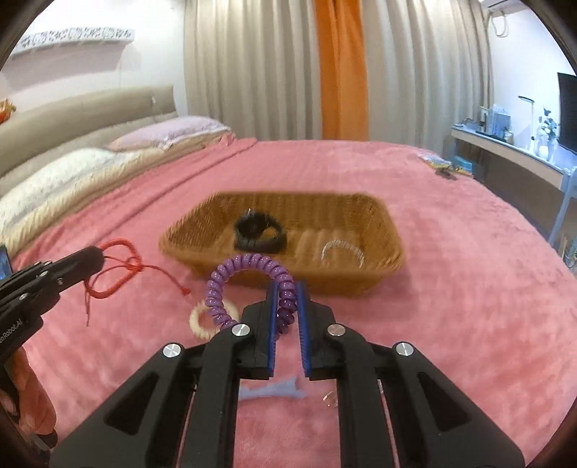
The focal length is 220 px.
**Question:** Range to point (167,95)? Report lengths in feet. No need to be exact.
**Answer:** 4 feet

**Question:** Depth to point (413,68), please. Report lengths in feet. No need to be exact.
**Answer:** 4 feet

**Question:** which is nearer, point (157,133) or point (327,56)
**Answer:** point (157,133)

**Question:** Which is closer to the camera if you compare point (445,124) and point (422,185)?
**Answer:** point (422,185)

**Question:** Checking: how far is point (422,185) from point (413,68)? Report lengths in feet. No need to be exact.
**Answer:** 6 feet

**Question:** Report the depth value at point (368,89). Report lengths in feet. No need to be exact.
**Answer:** 5 feet

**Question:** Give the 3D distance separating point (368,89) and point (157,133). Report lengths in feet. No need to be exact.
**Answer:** 6 feet

